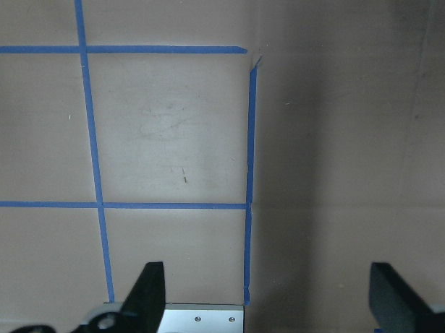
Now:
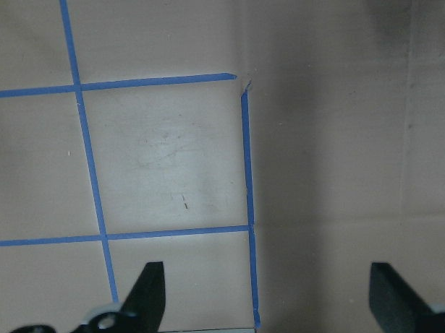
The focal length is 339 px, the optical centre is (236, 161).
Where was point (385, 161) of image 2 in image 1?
[388, 150]
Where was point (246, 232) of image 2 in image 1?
[243, 210]
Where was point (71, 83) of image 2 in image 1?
[77, 44]
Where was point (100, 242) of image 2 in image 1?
[96, 209]
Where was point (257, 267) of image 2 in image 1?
[252, 246]
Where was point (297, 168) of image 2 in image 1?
[299, 150]
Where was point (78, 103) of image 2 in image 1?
[82, 66]
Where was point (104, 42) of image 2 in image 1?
[113, 3]
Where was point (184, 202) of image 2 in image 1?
[184, 176]
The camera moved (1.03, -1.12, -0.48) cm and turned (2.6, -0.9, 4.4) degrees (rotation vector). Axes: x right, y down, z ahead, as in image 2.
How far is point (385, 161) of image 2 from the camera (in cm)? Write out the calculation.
Same point in image 1: (388, 150)
Lens distortion: small
Without the rotation = (388, 150) rotated by (-2.6, 0.9, -4.4) degrees = (394, 153)
Disparity in x = 394 - 385 = 9 px, too small to triangulate
Estimated depth ~ 47.2 cm
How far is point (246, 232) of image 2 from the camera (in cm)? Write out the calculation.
Same point in image 1: (243, 210)
Lens distortion: small
Without the rotation = (243, 210) rotated by (-2.6, 0.9, -4.4) degrees = (253, 225)
Disparity in x = 253 - 246 = 7 px, too small to triangulate
Estimated depth ~ 49.9 cm
